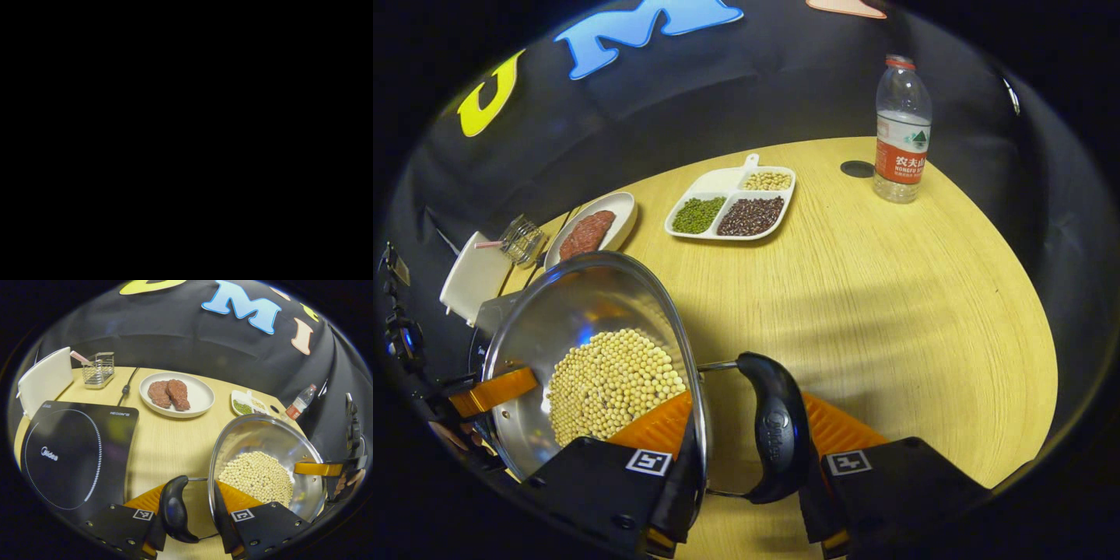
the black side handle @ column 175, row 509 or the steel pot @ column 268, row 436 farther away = the steel pot
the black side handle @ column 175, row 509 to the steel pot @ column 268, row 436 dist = 23.8 centimetres
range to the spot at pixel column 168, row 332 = 34.0 centimetres
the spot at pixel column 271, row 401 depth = 53.3 centimetres
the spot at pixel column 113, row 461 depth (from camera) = 12.3 centimetres
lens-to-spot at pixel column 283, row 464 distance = 20.9 centimetres
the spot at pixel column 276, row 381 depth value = 52.3 centimetres
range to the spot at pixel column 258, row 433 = 21.6 centimetres
